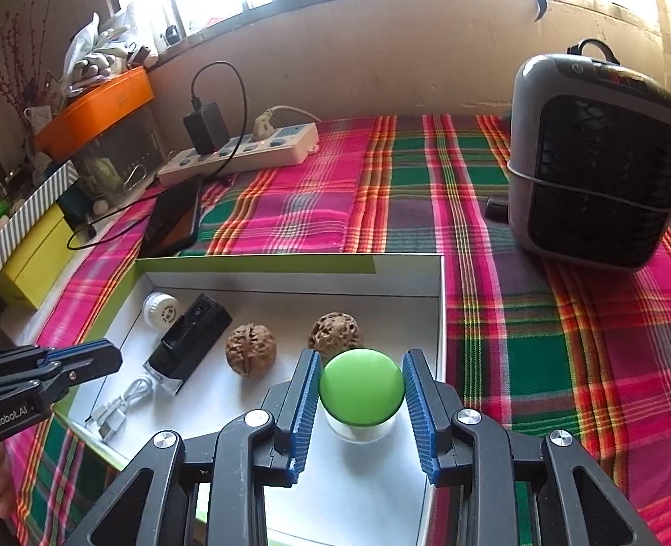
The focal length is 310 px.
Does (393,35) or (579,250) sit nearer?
(579,250)

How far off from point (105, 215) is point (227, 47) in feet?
1.15

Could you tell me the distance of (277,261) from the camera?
186mm

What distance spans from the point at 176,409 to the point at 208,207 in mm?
235

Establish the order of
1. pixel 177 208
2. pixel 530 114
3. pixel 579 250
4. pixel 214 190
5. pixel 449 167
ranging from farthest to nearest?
pixel 214 190 → pixel 177 208 → pixel 449 167 → pixel 579 250 → pixel 530 114

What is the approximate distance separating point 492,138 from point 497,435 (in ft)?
1.15

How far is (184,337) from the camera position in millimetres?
174

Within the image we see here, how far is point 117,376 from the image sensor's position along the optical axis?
0.621 feet

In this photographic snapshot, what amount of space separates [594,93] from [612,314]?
13.1 centimetres

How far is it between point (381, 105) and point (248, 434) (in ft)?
1.57

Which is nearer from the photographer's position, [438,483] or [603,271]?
[438,483]

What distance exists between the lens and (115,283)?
27.8 centimetres

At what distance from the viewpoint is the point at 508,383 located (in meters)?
0.13

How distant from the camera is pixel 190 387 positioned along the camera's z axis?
0.563 feet

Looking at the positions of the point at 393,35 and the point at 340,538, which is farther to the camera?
the point at 393,35

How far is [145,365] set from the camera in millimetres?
165

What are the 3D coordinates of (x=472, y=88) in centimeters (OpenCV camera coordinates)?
(19.7, -27.7, 37.2)

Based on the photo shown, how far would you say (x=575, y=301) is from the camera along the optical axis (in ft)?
0.49

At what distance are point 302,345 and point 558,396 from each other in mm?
145

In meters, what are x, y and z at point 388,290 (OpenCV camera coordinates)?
(0.031, 0.010, 0.181)

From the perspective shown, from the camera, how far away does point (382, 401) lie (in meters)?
0.10

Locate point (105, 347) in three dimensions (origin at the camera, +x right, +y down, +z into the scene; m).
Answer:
(-0.143, 0.044, 0.150)

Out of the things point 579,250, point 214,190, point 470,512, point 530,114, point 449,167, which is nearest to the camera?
point 470,512
